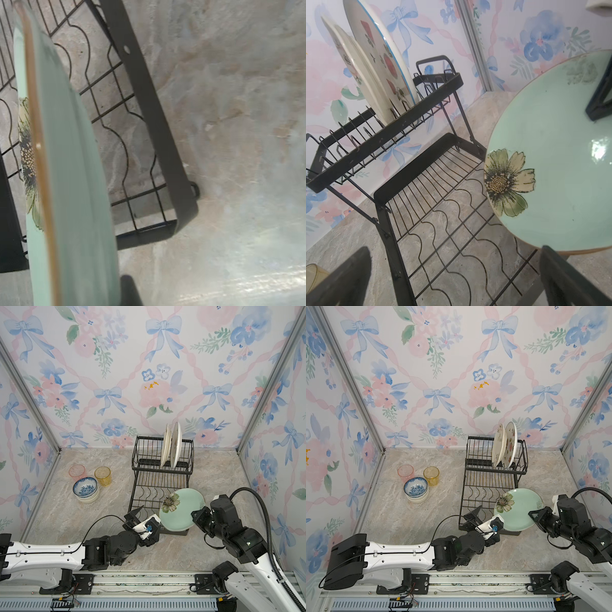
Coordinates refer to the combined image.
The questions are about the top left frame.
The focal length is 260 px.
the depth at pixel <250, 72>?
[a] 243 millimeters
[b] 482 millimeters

a

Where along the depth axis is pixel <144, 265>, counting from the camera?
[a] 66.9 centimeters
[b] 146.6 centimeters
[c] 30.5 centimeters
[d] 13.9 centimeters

c

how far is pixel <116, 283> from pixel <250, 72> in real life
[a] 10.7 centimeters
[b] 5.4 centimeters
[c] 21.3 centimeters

c

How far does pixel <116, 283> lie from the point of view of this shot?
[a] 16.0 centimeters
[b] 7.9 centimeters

b

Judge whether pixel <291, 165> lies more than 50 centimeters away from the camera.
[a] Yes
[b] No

b

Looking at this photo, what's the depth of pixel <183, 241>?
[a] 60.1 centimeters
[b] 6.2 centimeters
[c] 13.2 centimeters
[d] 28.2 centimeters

d

